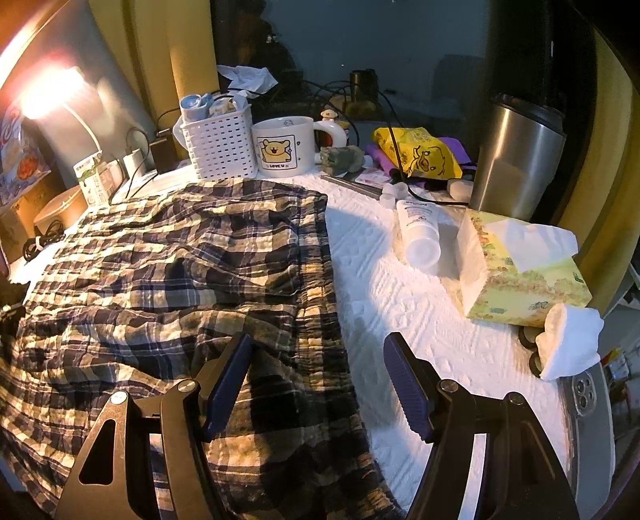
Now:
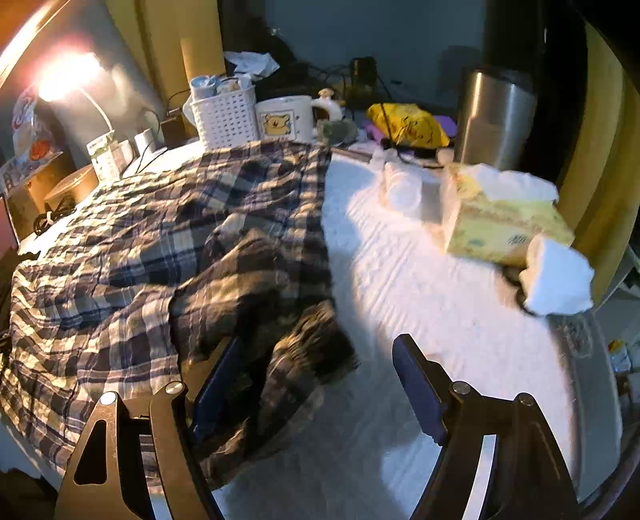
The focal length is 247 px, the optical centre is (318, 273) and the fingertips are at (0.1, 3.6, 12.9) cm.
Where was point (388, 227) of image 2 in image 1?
[405, 288]
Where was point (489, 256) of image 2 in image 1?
[508, 320]
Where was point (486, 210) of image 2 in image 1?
[513, 281]
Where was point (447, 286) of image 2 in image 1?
[465, 358]
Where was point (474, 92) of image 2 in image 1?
[499, 130]
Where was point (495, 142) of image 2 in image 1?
[518, 187]
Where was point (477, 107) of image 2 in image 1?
[501, 146]
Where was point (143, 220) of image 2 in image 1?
[131, 268]
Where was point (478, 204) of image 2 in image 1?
[506, 275]
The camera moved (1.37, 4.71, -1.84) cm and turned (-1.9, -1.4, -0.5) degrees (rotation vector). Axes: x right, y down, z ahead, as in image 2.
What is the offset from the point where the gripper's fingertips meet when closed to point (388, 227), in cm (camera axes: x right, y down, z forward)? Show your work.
Match in image 1: (405, 288)
Lens distortion: small
With the camera's turn undone = (405, 288) rotated by (1.9, 1.4, 0.5) degrees = (412, 281)
Shift in y = 281 − 227 = 54 px
Pixels from centre = 281 − 273 = 8 px
Depth = (focal length × move down − pixels from centre × move ahead) ÷ shift = (247 × 4.71 − 8 × (-1.84)) ÷ 54 = (1163.37 − (-14.72)) ÷ 54 = 1178.09 ÷ 54 = 21.8 cm
Right of the camera ≈ 6.4 cm
Down from the camera ≈ -4.2 cm
From the fingertips = (right, down, depth) − fingertips = (6.4, -4.2, 21.8) − (0.1, 3.6, 12.9) = (6.3, -7.8, 8.9) cm
Is that point where the fingertips would close? no
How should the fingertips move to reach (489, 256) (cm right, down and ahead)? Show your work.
Match in image 1: (508, 320)
Lens distortion: too large to triangulate
Depth ≈ 16.6 cm
Right of the camera ≈ 14.0 cm
Down from the camera ≈ -1.4 cm
From the fingertips = (right, down, depth) − fingertips = (14.0, -1.4, 16.6) − (0.1, 3.6, 12.9) = (13.9, -5.0, 3.7) cm
Is that point where the fingertips would close? no
